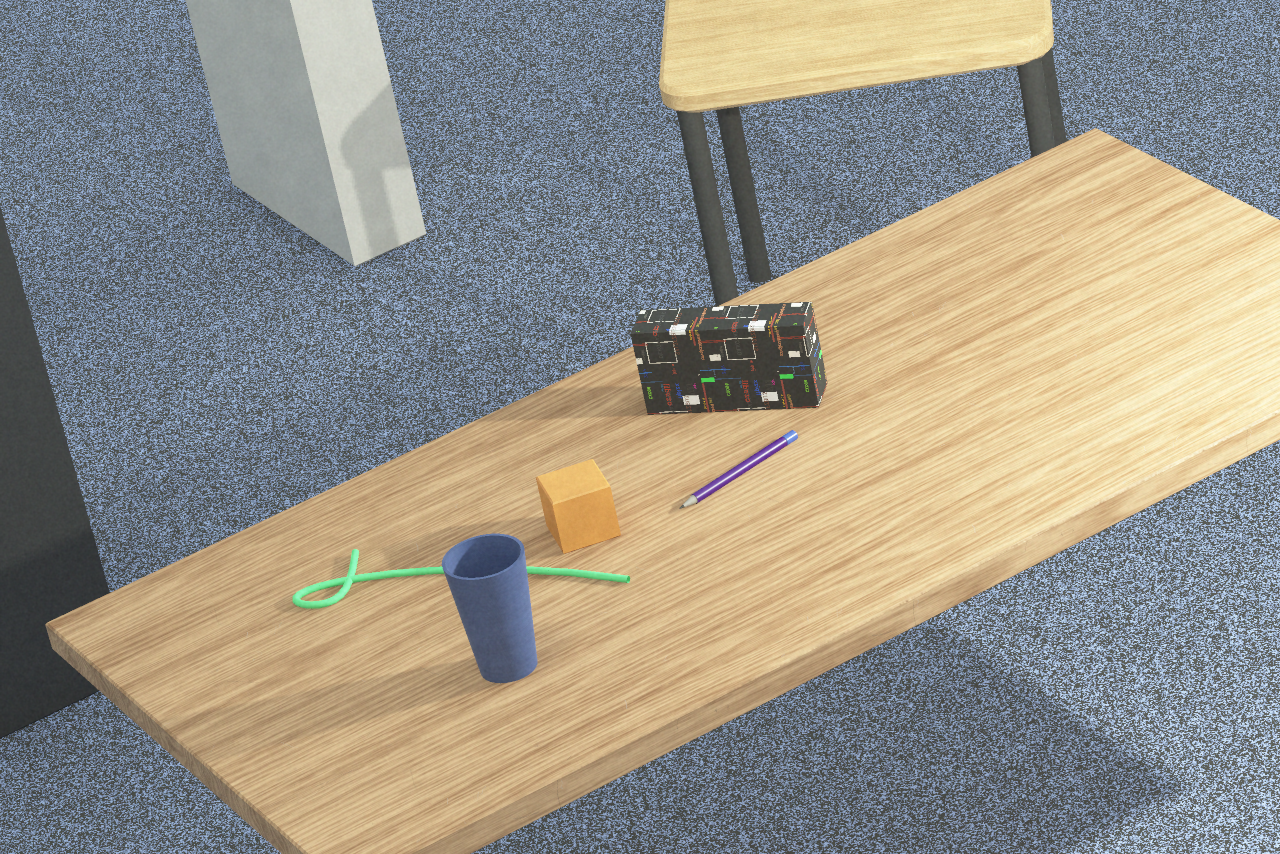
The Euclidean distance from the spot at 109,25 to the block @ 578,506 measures 9 ft.
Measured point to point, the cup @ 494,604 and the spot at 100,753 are 4 ft apart.
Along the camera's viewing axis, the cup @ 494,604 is 13 ft out.
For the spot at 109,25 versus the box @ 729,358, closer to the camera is the box @ 729,358.
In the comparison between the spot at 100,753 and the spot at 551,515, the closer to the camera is the spot at 551,515.
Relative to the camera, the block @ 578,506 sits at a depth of 14 ft.
